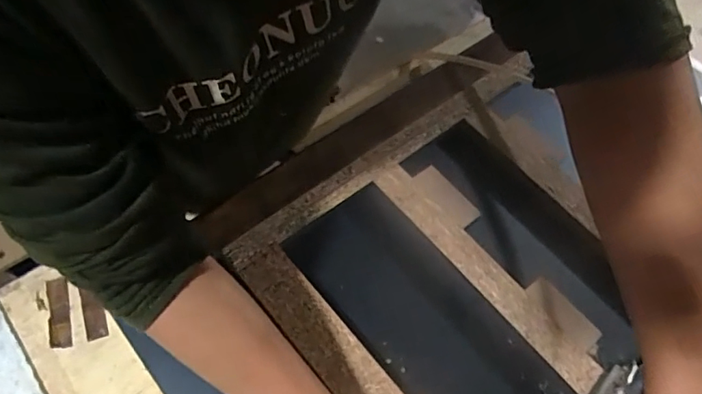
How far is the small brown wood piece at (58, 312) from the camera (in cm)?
49.1
